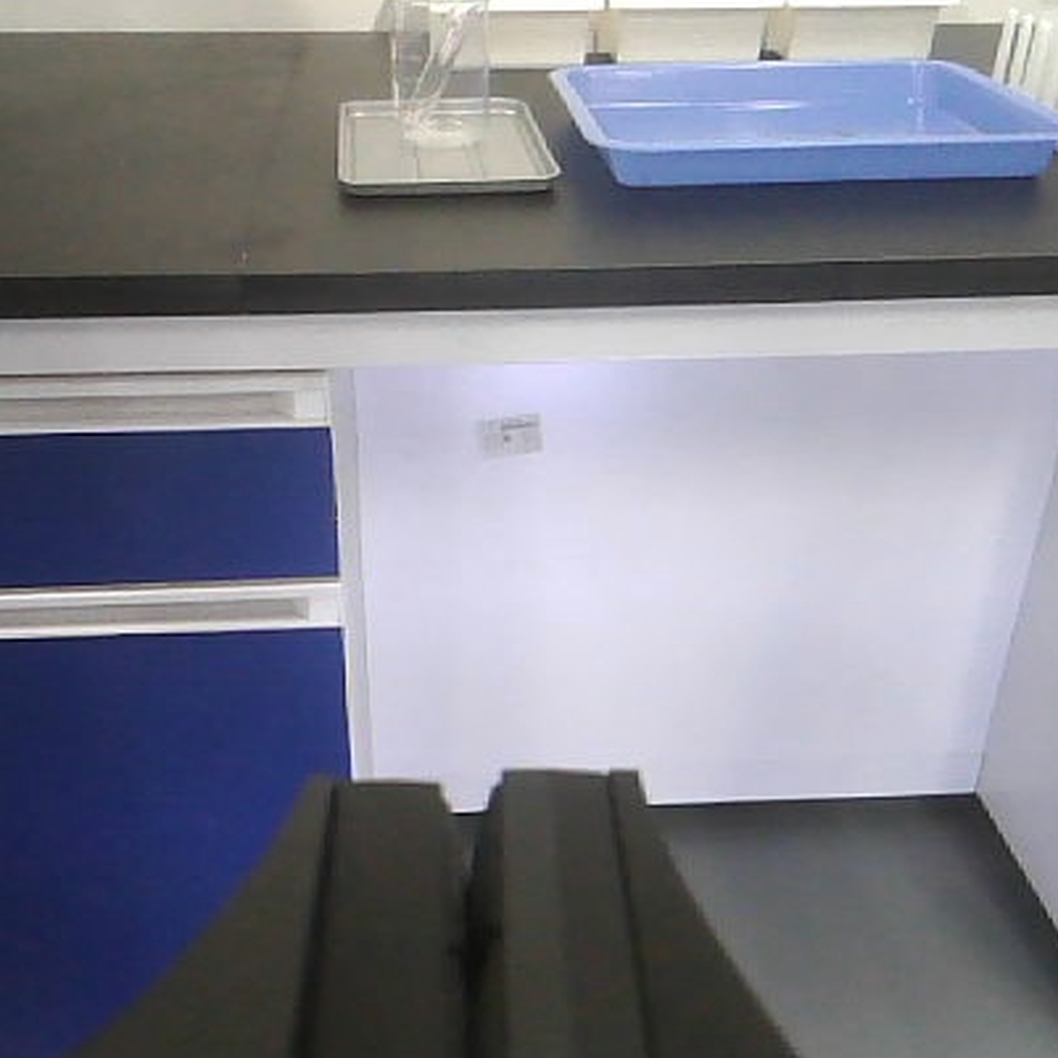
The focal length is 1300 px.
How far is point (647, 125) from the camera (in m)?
1.012
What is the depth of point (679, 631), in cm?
125.7
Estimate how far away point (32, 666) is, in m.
0.834
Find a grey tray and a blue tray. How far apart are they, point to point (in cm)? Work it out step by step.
Grey tray: at (507, 159), depth ≈ 89.7 cm
Blue tray: at (916, 138), depth ≈ 83.1 cm
Offset across the image ≈ 25.8 cm
Depth offset = 89.7 - 83.1 = 6.6 cm
Distance = sqrt(offset across the image^2 + depth offset^2) = sqrt(25.8^2 + 6.6^2) = 26.6 cm
